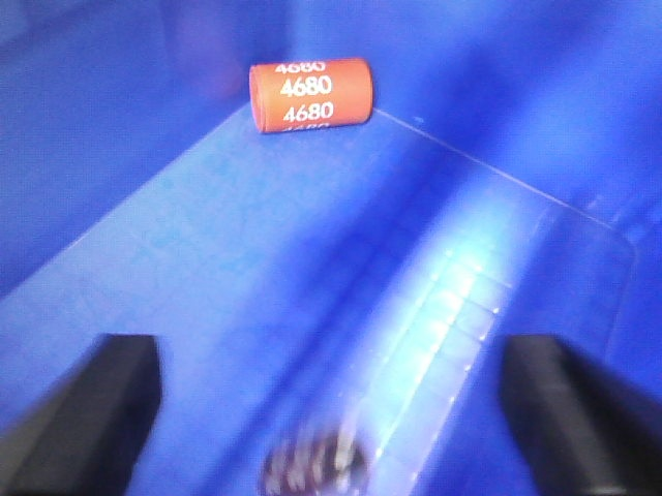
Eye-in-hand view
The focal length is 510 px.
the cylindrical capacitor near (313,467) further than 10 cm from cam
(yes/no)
yes
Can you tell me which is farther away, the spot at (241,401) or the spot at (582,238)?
the spot at (582,238)
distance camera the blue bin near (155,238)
33.1 cm
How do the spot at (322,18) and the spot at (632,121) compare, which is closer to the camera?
the spot at (632,121)
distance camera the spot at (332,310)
31.4 cm
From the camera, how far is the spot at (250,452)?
26.9 cm
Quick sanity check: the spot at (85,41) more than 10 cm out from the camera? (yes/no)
yes
